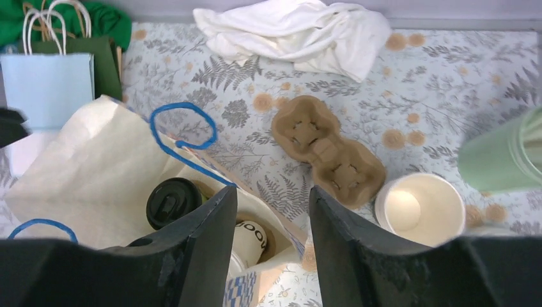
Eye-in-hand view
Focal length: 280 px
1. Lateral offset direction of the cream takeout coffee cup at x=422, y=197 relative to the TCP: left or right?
Right
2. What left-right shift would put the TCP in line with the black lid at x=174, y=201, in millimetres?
151 millimetres to the left
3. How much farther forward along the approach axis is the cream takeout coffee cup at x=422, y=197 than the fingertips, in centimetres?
10.1 centimetres
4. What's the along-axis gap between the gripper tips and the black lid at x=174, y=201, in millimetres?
136 millimetres
